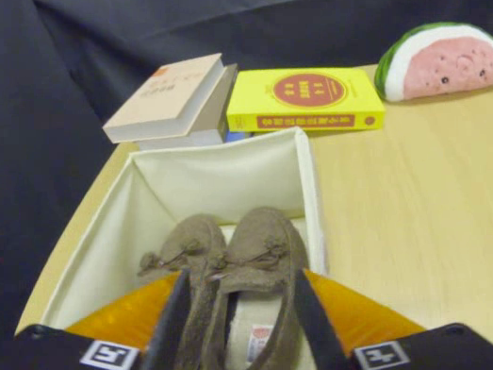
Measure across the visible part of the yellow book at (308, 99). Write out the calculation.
True span ≈ 27.3 cm
Edge pixels: (229, 101), (378, 98)
Span in the image = √((378 − 229)² + (101 − 98)²) = 149 px
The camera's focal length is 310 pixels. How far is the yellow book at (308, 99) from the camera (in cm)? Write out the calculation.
Distance from the camera = focal length × true span ÷ span in the image = 310 × 27.3 ÷ 149 = 56.8 cm
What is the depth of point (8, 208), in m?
0.668
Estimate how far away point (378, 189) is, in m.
0.397
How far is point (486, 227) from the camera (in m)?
0.280
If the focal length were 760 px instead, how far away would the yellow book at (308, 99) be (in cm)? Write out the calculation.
Distance from the camera = focal length × true span ÷ span in the image = 760 × 27.3 ÷ 149 = 139.2 cm
